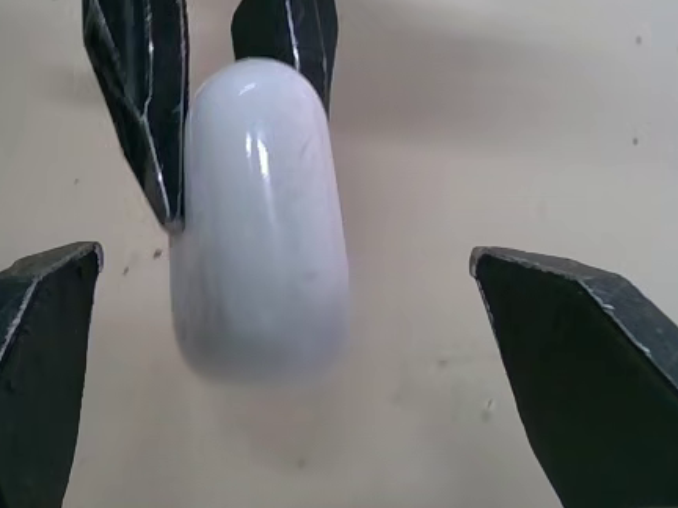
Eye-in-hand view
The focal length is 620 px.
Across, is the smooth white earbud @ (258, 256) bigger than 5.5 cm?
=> No
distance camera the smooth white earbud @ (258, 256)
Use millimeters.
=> Around 89 mm
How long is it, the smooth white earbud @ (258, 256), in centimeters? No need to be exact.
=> Around 5 cm
